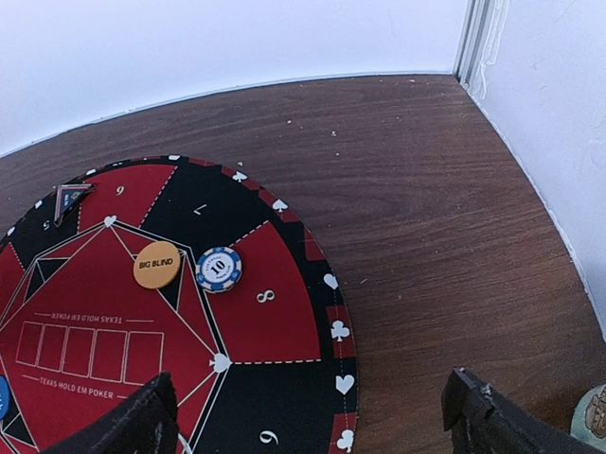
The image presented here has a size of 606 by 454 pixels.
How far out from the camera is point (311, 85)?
429 mm

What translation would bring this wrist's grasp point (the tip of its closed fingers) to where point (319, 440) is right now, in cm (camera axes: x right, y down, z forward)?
(0.7, 9.5, 9.6)

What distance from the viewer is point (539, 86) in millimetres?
319

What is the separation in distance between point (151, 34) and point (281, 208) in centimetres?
32.5

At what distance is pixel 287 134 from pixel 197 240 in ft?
0.540

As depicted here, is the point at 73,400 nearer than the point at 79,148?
Yes

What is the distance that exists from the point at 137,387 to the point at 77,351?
77mm

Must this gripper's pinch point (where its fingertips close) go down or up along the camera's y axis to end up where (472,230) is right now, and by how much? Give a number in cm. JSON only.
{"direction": "up", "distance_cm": 4.9}

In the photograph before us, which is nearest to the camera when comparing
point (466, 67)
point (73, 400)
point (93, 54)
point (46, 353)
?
point (73, 400)

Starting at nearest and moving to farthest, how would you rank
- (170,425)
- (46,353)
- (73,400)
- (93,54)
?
(170,425) → (73,400) → (46,353) → (93,54)

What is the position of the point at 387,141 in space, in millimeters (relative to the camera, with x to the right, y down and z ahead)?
(92, -95, 353)

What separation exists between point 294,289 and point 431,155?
21.4 cm

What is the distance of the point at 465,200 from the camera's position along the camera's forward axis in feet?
0.982

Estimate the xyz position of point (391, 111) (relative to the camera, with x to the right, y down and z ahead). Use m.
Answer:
(0.108, -0.146, 0.386)

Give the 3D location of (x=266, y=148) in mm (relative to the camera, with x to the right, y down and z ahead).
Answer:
(-46, -87, 356)

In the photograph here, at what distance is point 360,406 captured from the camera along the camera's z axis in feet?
0.664

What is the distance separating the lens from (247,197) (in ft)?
1.025

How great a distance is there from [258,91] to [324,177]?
0.195 meters

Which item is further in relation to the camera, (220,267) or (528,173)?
(528,173)

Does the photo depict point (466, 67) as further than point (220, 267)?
Yes

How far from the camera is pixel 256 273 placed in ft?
0.869

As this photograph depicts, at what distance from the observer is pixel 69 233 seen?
0.988 feet

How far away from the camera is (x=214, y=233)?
29.0cm

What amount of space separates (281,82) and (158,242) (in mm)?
298

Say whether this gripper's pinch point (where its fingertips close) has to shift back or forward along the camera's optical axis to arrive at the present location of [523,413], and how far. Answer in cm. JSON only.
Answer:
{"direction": "back", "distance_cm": 3.4}

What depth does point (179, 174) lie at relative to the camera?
337mm

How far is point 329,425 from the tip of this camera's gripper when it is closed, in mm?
134
